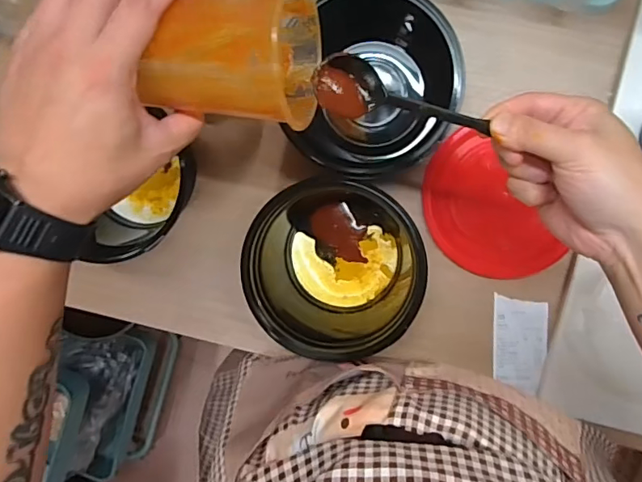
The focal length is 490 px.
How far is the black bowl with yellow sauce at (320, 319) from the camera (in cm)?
48.9
